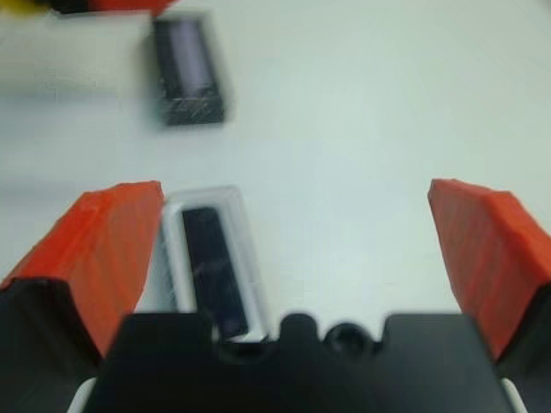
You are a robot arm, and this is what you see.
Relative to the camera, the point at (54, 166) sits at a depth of 27 centimetres.
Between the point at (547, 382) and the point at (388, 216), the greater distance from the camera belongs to the point at (388, 216).
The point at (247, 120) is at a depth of 33 centimetres.
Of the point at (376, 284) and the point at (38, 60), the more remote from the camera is the point at (38, 60).
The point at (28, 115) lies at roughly 29 centimetres from the camera.
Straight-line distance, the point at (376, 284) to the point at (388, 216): 6 centimetres.
